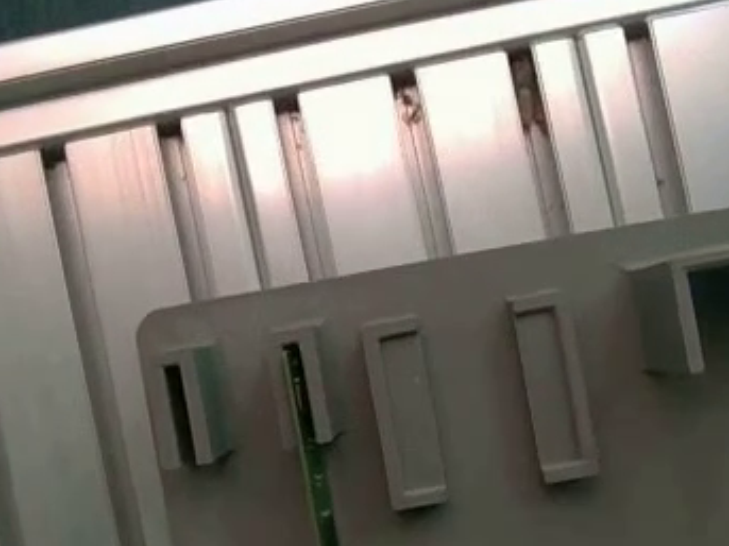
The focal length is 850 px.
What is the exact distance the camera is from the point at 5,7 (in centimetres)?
116.2

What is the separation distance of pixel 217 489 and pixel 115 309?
0.226 feet

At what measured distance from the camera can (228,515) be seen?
10.54 inches

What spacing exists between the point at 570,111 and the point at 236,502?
0.17 metres

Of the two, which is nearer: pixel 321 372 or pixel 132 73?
pixel 321 372

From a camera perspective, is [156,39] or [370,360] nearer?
[370,360]

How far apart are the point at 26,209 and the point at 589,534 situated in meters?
0.21

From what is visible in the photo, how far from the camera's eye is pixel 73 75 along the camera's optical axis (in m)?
0.29

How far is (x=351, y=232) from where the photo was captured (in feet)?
0.92

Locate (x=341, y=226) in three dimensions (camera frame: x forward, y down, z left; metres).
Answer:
(0.281, -0.015, 0.007)

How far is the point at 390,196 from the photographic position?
0.924 feet

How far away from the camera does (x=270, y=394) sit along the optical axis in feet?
0.88

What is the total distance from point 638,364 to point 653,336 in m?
0.01

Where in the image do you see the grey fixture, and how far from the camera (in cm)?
(655,510), 26.2 cm

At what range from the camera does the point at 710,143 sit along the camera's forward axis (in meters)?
0.28

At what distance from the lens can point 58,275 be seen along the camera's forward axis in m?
0.28

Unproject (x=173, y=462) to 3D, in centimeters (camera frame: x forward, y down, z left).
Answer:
(24.7, 5.6, 5.6)
